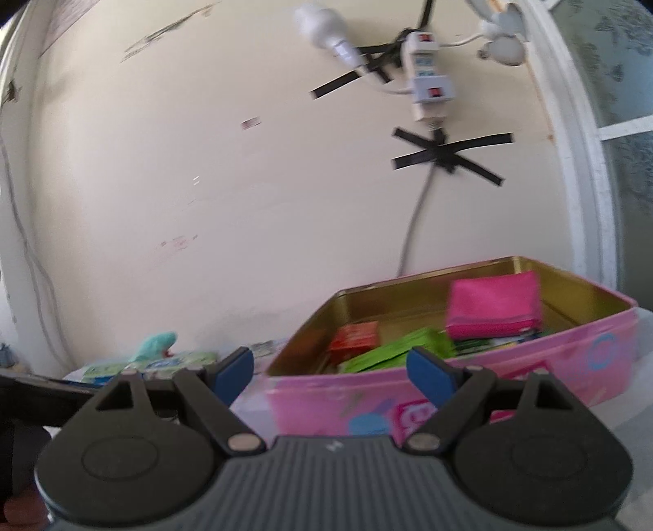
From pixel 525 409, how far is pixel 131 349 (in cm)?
76.7

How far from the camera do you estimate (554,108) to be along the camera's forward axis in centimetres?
38.2

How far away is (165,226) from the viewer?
1.709 ft

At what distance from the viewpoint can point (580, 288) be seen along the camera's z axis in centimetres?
23.4

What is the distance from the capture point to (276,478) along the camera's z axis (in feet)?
0.152

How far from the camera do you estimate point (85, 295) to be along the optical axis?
1.899ft

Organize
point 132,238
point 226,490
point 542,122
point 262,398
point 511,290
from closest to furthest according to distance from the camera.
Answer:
point 226,490
point 511,290
point 262,398
point 542,122
point 132,238

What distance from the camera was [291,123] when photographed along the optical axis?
1.518 feet

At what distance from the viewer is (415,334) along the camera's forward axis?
28.6cm

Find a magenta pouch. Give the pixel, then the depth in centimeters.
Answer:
(494,304), 27.2 centimeters

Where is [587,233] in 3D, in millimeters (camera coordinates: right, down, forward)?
(469, -95, 417)

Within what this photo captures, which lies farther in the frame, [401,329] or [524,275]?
[401,329]

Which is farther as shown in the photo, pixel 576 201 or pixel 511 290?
pixel 576 201

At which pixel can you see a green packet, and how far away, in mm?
[392,351], 272 mm

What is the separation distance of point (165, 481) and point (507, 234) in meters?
0.562

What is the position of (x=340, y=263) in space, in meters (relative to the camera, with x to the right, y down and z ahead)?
(0.007, -0.036, 0.511)

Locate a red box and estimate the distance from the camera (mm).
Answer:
(354, 337), 384 mm

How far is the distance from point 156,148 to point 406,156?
0.479 m

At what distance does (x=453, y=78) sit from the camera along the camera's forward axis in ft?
1.374

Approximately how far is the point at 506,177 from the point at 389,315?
12.68 inches
